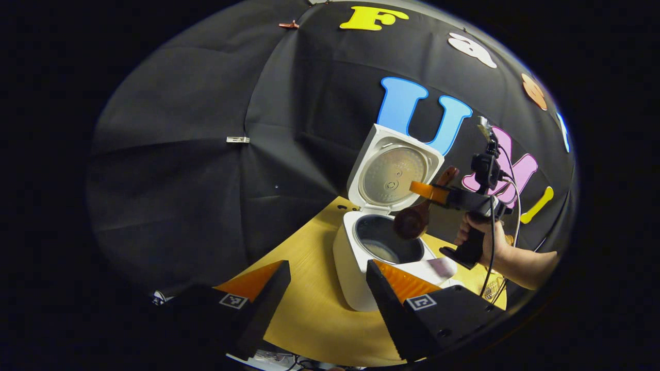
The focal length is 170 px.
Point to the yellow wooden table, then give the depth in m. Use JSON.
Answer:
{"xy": [309, 309], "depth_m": 0.263}

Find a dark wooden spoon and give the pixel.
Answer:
(412, 220)

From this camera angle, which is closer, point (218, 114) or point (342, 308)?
point (342, 308)

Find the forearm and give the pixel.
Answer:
(526, 265)

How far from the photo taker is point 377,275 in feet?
0.38

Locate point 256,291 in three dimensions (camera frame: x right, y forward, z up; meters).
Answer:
(-0.050, 0.084, -0.077)

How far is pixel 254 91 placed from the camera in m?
0.49

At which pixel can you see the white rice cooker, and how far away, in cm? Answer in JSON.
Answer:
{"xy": [350, 268], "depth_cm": 29.8}

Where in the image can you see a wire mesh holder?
(494, 288)

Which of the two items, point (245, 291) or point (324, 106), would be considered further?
point (324, 106)

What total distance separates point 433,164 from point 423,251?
268 millimetres

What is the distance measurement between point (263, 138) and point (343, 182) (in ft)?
1.36

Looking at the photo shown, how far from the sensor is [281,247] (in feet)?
1.37

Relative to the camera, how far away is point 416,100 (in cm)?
42.1

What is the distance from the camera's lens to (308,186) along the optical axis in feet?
2.59

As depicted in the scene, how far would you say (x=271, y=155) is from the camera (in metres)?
0.66

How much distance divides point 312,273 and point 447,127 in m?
0.66

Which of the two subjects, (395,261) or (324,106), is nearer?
(395,261)

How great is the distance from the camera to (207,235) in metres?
0.52

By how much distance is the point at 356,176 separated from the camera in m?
0.39

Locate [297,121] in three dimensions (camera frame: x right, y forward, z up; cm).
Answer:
(-13.5, 62.3, 32.8)

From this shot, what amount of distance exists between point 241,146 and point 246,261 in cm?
67.0
